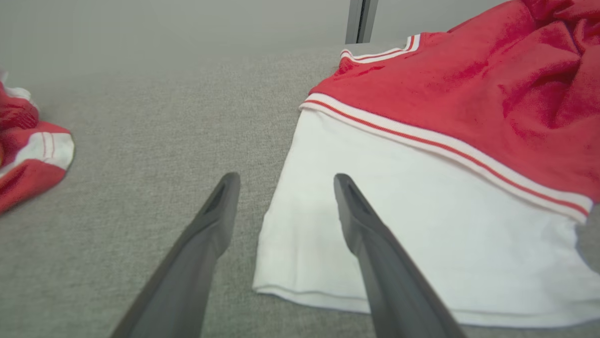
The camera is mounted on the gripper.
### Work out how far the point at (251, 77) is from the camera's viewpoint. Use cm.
23.6 cm

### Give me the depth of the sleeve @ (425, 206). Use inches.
4.9 in

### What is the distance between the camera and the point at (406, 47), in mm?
288 mm

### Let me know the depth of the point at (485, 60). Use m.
0.206 m

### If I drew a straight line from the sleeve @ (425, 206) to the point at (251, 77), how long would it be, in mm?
191 mm

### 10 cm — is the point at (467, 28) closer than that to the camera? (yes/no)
No

